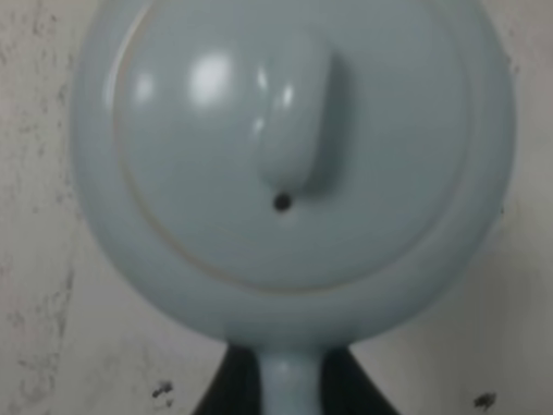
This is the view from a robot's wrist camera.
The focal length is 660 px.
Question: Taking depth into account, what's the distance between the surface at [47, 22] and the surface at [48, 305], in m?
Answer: about 0.121 m

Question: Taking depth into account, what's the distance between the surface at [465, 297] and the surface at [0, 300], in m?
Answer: about 0.200 m

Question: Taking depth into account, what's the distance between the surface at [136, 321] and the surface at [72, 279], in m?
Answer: about 0.032 m

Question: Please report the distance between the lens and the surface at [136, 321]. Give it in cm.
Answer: about 28.2 cm

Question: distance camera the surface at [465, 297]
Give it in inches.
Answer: about 11.8 in

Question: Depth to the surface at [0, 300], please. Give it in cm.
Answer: about 27.6 cm

